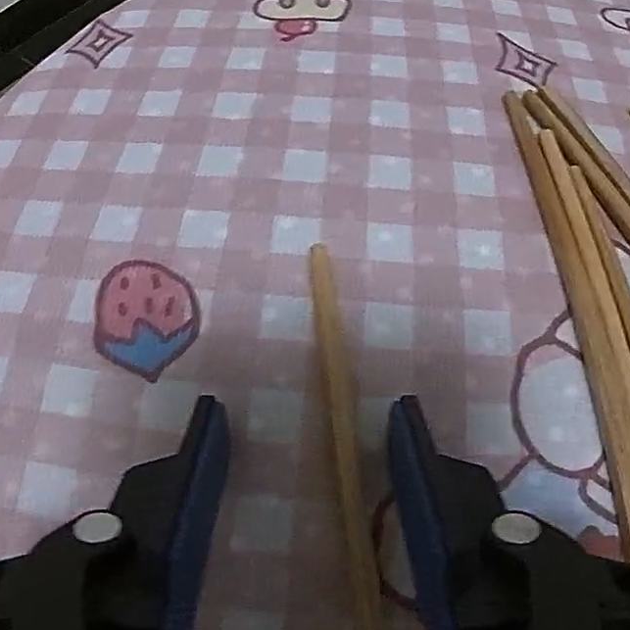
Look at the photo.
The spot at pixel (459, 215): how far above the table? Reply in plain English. Its height is 0.0 cm.
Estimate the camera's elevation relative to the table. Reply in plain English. The camera is at 12.5 cm.
